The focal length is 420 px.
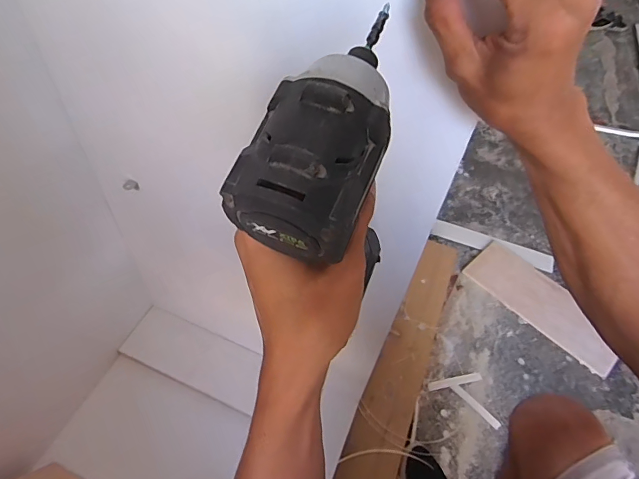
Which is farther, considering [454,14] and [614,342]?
[614,342]

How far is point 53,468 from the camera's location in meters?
0.64

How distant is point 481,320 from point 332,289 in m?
0.95

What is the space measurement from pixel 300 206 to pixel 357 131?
0.05 m

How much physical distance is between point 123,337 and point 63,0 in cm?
58.8

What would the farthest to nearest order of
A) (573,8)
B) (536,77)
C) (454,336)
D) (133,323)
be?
(454,336), (133,323), (536,77), (573,8)

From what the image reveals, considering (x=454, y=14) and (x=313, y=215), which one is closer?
(x=313, y=215)

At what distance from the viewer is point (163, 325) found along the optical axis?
2.693 ft

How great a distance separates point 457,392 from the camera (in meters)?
0.95

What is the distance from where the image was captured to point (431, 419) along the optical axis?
915 mm

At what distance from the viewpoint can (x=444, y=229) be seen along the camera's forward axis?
125.5cm

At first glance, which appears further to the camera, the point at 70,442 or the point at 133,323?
the point at 133,323

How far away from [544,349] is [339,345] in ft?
3.22

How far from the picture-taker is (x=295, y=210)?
0.17m

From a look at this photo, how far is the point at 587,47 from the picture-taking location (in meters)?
2.09

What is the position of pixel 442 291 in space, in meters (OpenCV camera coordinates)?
(0.306, 0.130, 1.065)

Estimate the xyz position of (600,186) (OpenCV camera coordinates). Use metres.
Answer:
(0.190, -0.036, 0.291)

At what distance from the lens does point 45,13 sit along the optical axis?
0.43m

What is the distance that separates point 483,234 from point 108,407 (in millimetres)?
1020

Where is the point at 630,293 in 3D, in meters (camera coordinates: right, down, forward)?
(0.222, 0.038, 0.309)

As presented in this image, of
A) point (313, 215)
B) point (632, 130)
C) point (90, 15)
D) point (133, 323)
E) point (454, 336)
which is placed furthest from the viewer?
point (632, 130)

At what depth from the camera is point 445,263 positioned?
108.8 centimetres

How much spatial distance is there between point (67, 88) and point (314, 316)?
45.2cm
